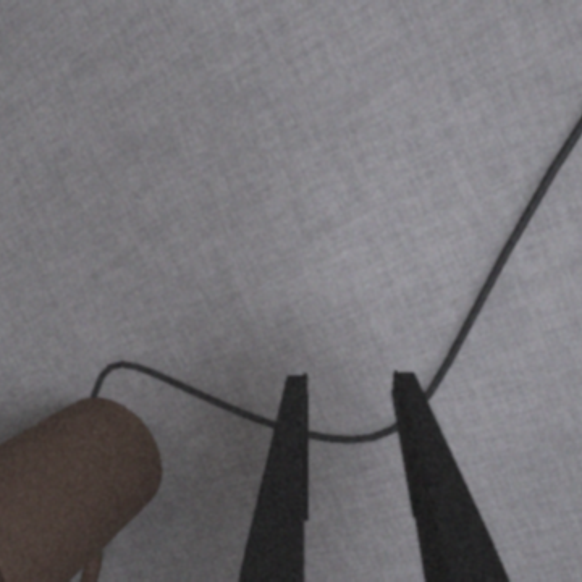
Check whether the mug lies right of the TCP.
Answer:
No.
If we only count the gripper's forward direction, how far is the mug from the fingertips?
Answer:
About 1.8 cm.
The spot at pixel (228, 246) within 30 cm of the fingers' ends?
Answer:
Yes.
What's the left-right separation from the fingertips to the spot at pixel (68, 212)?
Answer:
Left: 14.9 cm.
